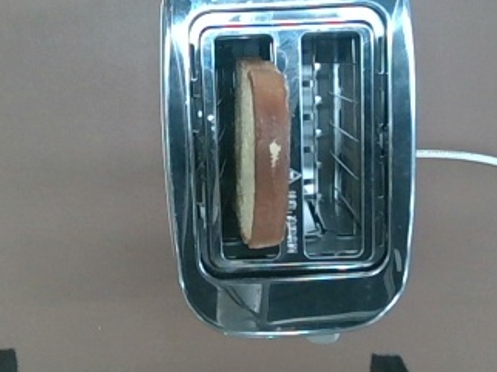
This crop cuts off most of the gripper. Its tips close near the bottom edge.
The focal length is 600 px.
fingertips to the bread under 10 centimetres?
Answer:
No.
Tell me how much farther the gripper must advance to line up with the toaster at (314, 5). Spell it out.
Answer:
Twenty centimetres.
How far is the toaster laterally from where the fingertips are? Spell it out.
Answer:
Right: six centimetres.
